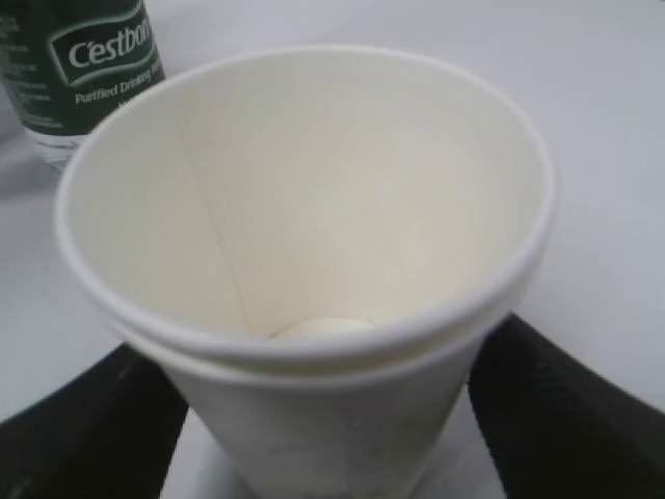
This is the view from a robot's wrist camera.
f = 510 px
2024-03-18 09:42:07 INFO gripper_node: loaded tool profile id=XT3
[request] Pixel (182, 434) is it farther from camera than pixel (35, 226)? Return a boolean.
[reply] false
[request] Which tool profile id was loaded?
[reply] The loaded tool profile id was XT3.
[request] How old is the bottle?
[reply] The photo can't show how old the bottle is.
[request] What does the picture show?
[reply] A close view of an empty white cup on a pale surface, with part of a green-labelled bottle behind it.
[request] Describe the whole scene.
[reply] A white cup, wide at the rim and narrower at the base, stands open on a plain pale surface. Part of a bottle with a dark green label is behind it at the upper left, and blurry dark gripper fingers are on both sides of the cup at the bottom.
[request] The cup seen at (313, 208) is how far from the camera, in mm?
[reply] 129
